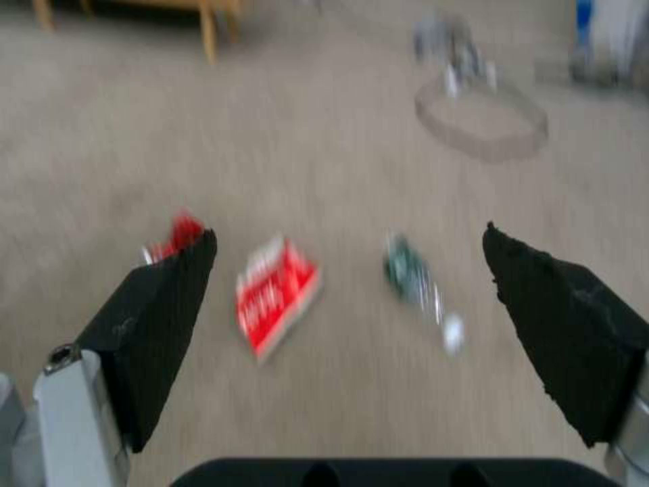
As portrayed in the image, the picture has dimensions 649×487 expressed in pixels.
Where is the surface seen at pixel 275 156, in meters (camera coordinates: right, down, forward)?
(-0.132, -0.173, 0.866)

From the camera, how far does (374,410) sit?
1.524 feet

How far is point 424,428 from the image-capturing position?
17.82 inches

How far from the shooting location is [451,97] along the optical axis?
1171mm

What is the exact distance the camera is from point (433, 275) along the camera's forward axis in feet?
2.07

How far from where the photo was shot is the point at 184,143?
2.903 ft

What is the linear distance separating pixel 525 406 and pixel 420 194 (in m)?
0.42

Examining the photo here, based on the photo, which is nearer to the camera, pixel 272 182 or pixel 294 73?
pixel 272 182

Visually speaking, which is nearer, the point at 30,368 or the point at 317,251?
the point at 30,368

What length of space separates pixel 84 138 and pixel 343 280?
30.34 inches

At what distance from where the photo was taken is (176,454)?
1.362 ft

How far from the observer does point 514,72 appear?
4.465 feet

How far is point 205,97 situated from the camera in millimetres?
1070

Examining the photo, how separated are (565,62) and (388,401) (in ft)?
5.33

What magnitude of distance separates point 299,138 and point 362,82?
0.42 m

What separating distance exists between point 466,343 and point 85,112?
111.1 cm

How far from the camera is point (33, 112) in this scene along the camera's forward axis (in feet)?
3.10

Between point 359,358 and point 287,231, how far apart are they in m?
0.27

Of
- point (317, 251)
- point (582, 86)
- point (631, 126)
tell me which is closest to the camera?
point (317, 251)

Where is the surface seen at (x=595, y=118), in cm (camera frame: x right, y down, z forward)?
(91.8, -32.1, 111.0)

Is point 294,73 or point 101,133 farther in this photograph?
point 294,73

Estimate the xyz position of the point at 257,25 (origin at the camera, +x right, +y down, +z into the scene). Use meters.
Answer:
(-0.335, -0.803, 1.604)

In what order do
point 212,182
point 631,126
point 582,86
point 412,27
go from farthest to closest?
1. point 412,27
2. point 582,86
3. point 631,126
4. point 212,182
